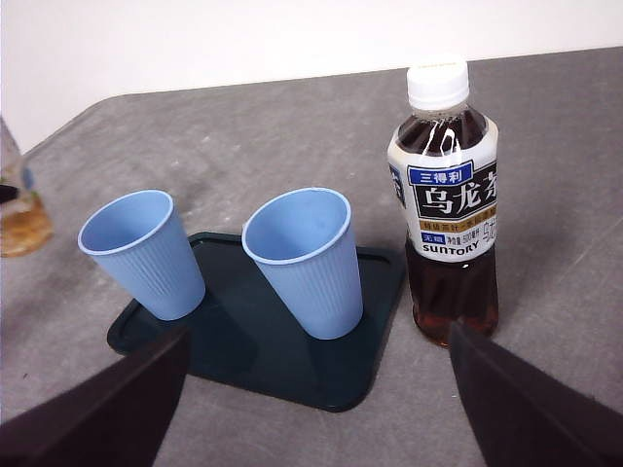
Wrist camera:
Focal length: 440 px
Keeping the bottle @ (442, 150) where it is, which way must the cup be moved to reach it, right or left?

Right.

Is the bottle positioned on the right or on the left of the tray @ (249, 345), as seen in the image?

Right.

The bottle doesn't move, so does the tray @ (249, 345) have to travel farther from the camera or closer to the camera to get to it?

Closer.

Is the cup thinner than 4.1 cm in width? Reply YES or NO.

NO.

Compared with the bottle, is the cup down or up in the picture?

Down.

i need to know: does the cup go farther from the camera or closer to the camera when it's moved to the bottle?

Closer.

